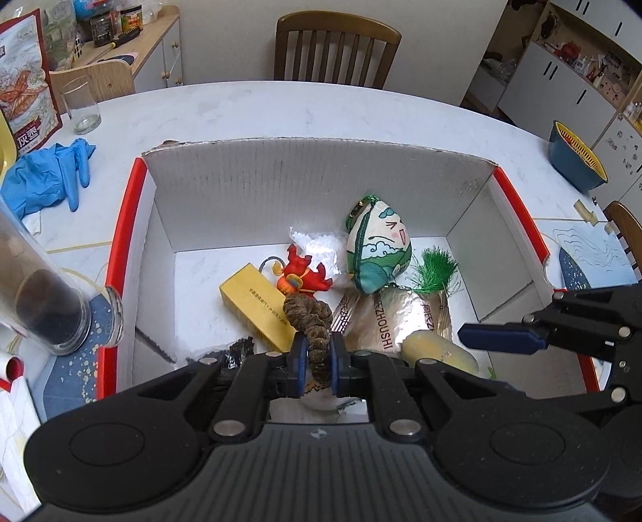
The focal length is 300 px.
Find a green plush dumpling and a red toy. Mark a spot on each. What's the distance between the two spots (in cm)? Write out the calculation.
Green plush dumpling: at (379, 249), depth ≈ 20.7 cm
Red toy: at (301, 275), depth ≈ 20.7 cm
Offset across the image ≈ 5.7 cm
Depth offset = 20.7 - 20.7 = 0.0 cm
Distance = √(offset across the image² + depth offset²) = √(5.7² + 0.0²) = 5.7 cm
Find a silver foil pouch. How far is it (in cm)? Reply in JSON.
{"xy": [393, 321], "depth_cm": 20.2}
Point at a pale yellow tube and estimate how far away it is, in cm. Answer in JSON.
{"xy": [439, 349], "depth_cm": 16.5}
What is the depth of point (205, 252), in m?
0.246
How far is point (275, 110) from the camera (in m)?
0.378
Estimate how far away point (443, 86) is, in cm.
111.7
